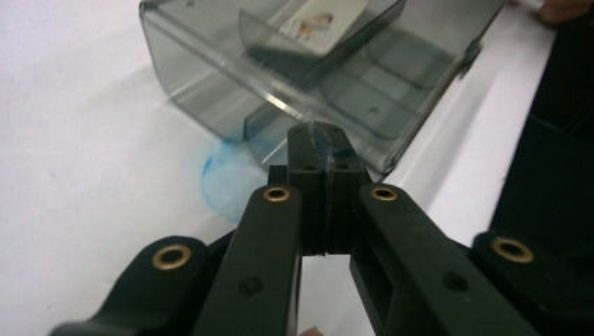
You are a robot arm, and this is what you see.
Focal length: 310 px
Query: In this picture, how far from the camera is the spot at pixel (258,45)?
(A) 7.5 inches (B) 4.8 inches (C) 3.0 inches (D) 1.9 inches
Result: A
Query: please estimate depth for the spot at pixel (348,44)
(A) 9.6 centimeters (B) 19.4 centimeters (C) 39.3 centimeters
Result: B
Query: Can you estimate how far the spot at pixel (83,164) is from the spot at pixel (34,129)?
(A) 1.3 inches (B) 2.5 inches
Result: A
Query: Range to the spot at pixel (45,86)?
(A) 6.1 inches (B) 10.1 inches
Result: A
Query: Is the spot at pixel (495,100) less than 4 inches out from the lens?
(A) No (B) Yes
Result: A
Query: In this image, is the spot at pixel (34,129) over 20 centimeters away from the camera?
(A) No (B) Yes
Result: A
